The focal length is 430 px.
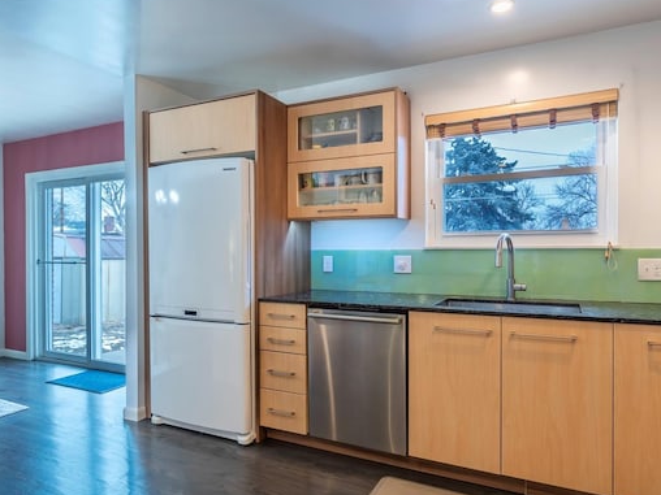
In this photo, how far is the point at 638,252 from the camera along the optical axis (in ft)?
7.38

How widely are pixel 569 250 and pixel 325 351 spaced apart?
152cm

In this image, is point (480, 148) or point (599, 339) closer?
point (599, 339)

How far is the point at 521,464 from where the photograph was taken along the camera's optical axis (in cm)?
196

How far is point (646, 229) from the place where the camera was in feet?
7.35

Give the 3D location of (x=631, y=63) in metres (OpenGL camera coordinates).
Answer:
(1.65, 1.01, -2.28)

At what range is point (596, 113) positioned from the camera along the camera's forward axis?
7.73 ft

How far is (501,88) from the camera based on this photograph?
2.60 m

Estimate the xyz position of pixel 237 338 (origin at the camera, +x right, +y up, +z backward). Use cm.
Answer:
(-56, -56, -262)

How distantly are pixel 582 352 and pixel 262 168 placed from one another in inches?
79.4

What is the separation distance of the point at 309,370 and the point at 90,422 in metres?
1.71

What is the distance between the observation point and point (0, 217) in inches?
200

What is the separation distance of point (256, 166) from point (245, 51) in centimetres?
73

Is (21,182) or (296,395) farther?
(21,182)

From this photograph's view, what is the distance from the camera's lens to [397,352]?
2.25m

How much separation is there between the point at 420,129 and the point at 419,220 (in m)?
0.60

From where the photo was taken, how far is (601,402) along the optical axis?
1815 millimetres

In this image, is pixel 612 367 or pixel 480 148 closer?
pixel 612 367

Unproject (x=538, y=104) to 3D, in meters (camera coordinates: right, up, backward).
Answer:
(1.23, 0.84, -2.48)

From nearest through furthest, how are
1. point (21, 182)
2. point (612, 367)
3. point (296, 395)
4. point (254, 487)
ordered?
1. point (612, 367)
2. point (254, 487)
3. point (296, 395)
4. point (21, 182)

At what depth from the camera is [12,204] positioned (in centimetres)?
503

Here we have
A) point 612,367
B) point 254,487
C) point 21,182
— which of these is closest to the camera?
point 612,367

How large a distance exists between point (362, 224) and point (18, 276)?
168 inches
